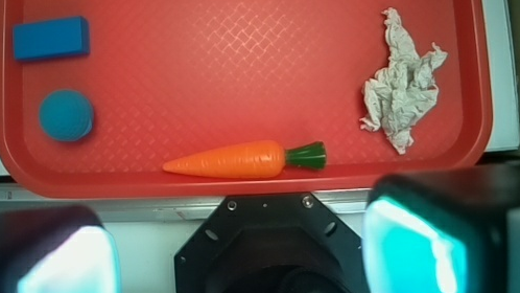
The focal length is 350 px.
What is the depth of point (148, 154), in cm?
28.8
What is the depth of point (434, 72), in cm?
29.6
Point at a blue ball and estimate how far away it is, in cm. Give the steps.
Location: (67, 114)
Endpoints: (39, 116), (93, 116)
Size in the image = 93 - 39 = 54 px
Physical size ~ 4.1 cm
Depth = focal length * physical size / size in the image = 350 * 4.1 / 54 = 26.6 cm
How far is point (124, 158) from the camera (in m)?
0.288
